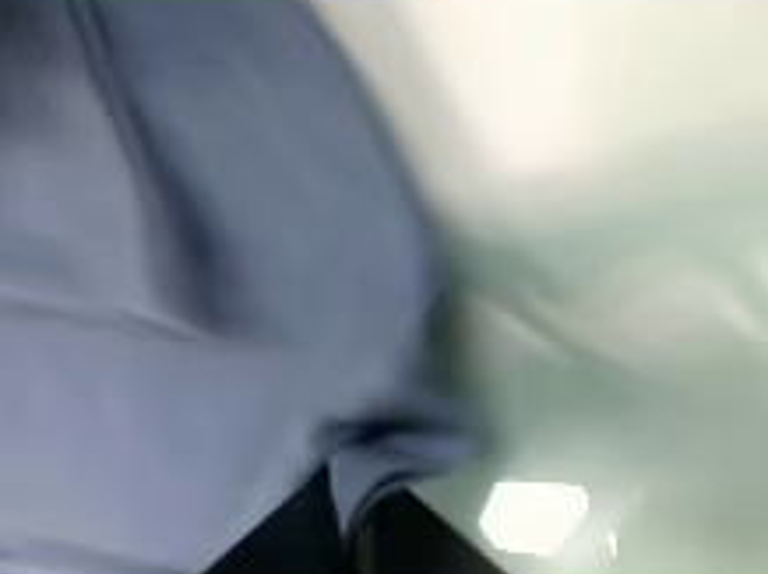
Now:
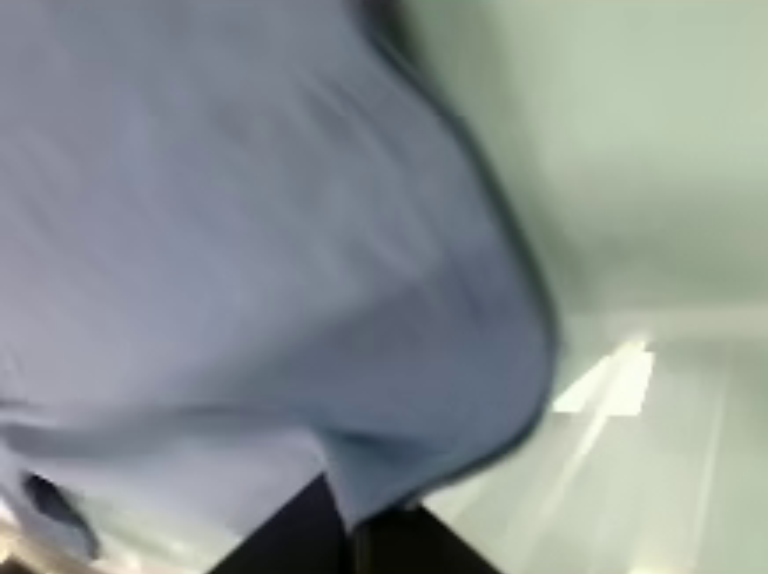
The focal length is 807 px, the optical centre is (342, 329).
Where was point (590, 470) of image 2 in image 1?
out of view
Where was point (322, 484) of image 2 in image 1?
on the gripper
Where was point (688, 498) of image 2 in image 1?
out of view
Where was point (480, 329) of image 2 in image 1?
out of view
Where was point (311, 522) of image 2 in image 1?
on the gripper
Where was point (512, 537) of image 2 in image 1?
out of view
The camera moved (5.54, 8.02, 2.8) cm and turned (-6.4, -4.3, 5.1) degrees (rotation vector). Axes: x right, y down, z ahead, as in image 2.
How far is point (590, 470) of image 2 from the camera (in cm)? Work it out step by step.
Same point in image 1: out of view, so can't triangulate
Depth ≈ 18.3 cm
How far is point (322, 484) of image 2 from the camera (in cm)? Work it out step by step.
Same point in image 1: it moves with the camera, so can't triangulate
Depth ≈ 17.7 cm
